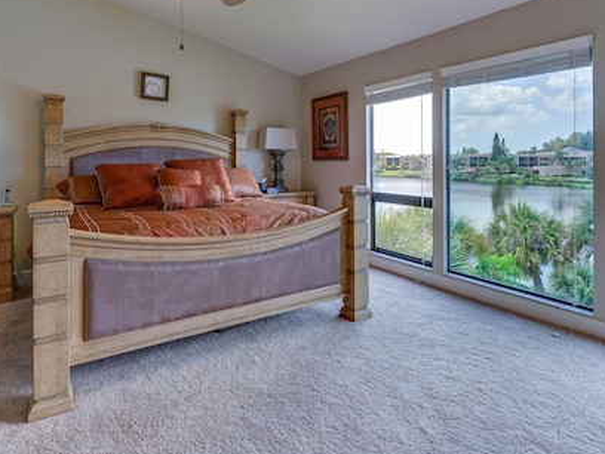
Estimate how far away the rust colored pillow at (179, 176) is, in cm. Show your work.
Edge pixels: (157, 177), (201, 175)
Actual span ≈ 38.8 cm
Span in the image = sqrt((201 - 157)^2 + (177 - 175)^2) = 44 px
Focal length ≈ 400 px
Distance = focal length * actual span / span in the image = 400 * 38.8 / 44 = 352.7 cm
